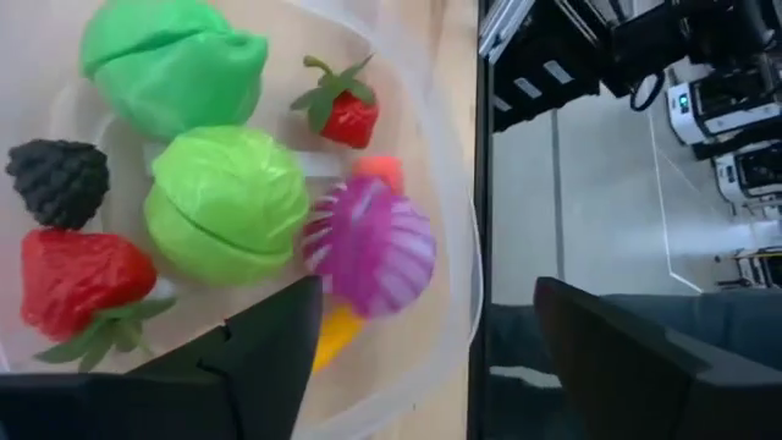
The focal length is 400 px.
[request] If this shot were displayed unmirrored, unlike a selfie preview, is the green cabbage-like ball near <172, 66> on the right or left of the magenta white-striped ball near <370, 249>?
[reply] left
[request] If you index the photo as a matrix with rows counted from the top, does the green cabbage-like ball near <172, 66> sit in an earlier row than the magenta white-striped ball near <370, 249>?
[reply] yes
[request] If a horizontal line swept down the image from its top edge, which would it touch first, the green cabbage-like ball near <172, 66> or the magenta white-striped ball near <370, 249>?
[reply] the green cabbage-like ball
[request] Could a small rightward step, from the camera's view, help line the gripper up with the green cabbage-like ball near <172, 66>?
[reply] no
